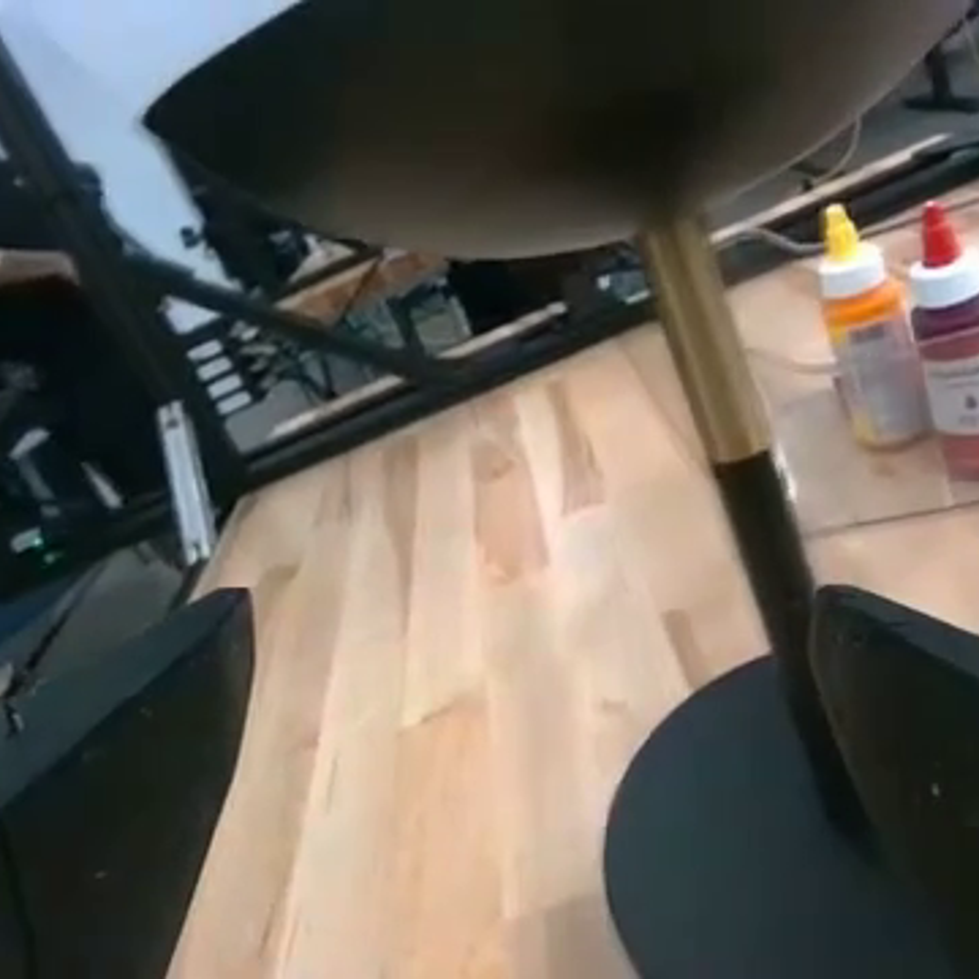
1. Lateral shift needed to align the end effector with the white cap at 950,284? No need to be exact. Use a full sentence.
To line the gripper up with the white cap at 950,284, it needs to move 18 cm right.
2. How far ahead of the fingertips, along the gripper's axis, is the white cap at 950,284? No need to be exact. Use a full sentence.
Looking down the gripper's axis, the fingertips are behind the white cap at 950,284 by 27 cm.
